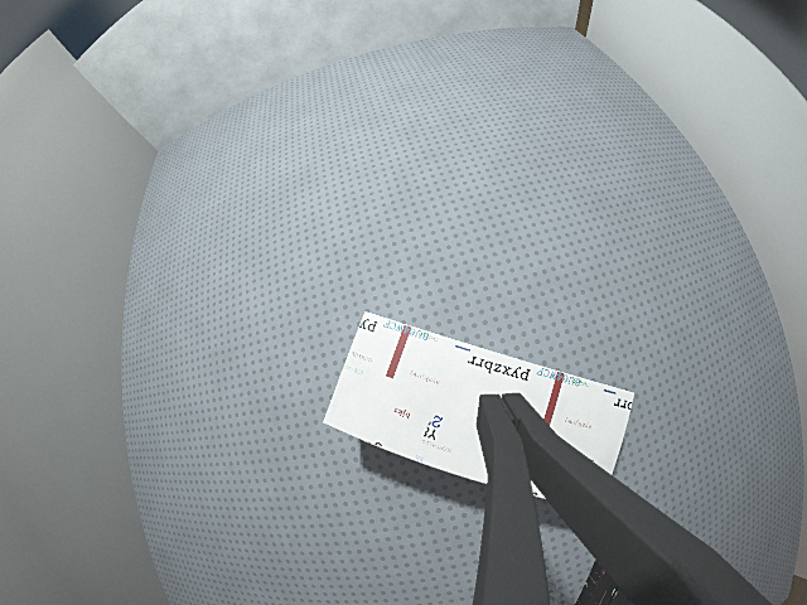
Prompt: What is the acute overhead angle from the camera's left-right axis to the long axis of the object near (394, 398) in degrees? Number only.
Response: 20

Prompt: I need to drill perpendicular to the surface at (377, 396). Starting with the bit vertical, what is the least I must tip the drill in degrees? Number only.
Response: 0

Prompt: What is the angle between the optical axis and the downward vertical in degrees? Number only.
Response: 20

